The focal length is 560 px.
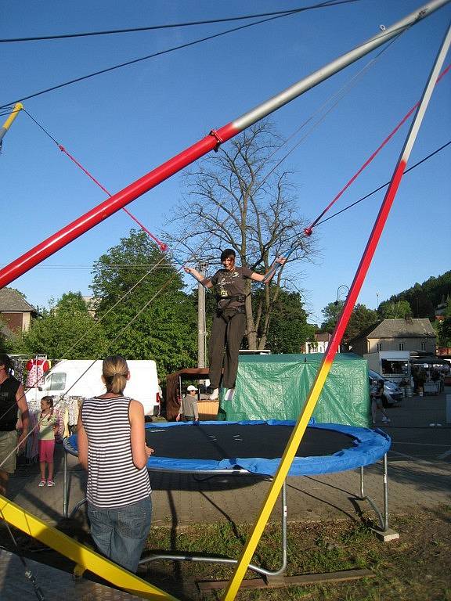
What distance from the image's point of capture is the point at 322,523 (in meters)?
5.95

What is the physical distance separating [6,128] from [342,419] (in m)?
11.4

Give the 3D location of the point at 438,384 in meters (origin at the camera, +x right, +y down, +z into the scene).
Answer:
(12.88, 5.08, 33.53)

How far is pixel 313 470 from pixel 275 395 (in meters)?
9.62

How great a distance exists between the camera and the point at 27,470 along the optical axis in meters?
9.09

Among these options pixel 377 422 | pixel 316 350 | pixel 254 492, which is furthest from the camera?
pixel 316 350

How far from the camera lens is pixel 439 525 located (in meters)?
5.68

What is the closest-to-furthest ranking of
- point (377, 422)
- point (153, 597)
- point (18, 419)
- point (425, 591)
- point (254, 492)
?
point (153, 597) < point (425, 591) < point (18, 419) < point (254, 492) < point (377, 422)

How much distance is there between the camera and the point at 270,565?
15.4 ft

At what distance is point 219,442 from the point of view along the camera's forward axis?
22.2 feet

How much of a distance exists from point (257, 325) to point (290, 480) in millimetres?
17126

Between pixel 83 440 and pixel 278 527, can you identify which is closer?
pixel 83 440

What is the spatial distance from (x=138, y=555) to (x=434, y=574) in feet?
8.87

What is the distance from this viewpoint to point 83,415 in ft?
9.61

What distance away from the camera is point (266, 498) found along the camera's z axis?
252 centimetres

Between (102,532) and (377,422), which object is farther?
(377,422)

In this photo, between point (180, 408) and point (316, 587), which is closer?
point (316, 587)

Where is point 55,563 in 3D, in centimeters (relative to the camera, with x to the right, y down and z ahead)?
(-148, 228, 481)

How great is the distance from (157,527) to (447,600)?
2.97 m

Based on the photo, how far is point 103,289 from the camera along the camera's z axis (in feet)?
93.0

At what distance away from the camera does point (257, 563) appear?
15.7 ft

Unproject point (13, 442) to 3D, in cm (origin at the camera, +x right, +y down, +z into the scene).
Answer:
(-194, 130, 508)

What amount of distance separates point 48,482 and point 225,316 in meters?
3.97
